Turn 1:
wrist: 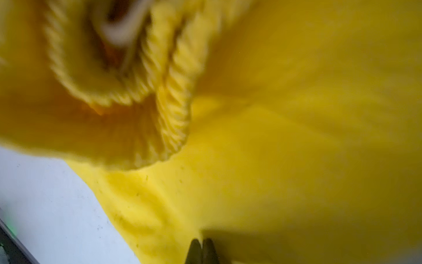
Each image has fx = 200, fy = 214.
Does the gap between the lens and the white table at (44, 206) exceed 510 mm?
No.
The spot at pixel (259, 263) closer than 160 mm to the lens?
Yes.
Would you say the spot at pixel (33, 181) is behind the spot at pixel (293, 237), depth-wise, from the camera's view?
Yes.
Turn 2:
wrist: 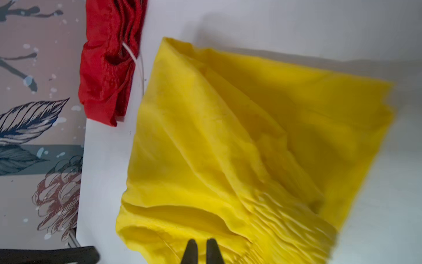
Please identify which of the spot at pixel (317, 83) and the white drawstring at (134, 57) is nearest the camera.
The spot at pixel (317, 83).
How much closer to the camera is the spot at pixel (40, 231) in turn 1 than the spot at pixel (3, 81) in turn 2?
266 mm.
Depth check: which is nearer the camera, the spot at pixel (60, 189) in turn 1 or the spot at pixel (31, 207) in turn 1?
The spot at pixel (60, 189) in turn 1.
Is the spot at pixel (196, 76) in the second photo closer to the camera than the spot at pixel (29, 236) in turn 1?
Yes.
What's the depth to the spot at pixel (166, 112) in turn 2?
220 mm.
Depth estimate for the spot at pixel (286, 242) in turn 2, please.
145 mm.
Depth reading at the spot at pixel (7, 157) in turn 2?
508 mm.
